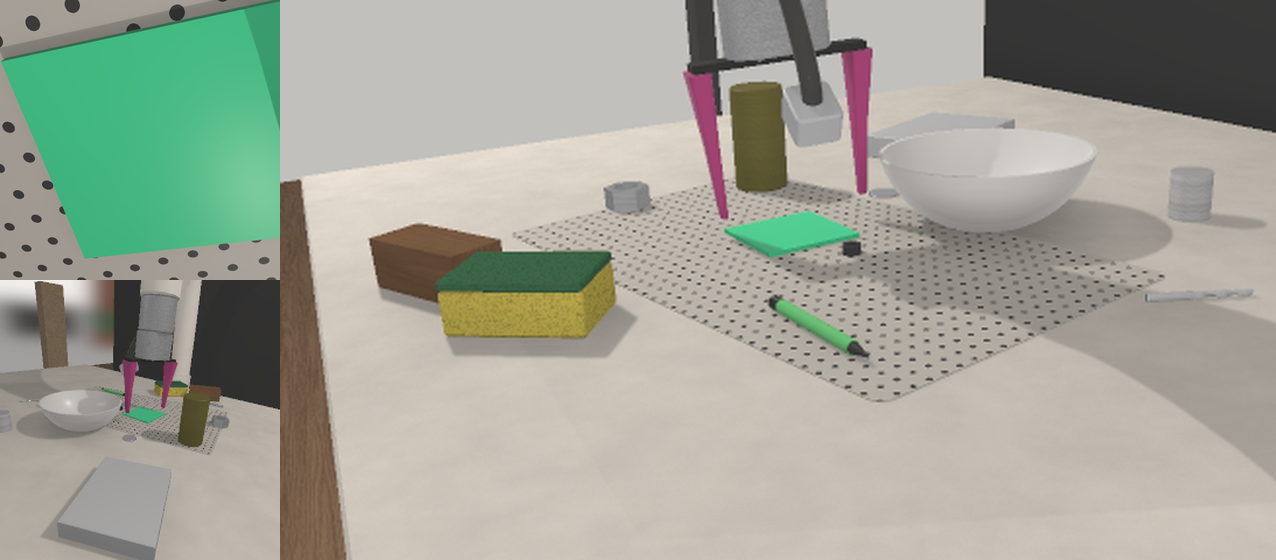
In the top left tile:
Operator: Estimate depth: pixel (123, 118).
Robot: 9.2 cm
Operator: From the camera, how far is pixel (211, 23)?
Robot: 7.9 cm
Operator: Estimate depth: pixel (117, 155).
Robot: 9.9 cm
Operator: What distance separates the tile at (172, 129) from the camera?
Robot: 9.3 cm
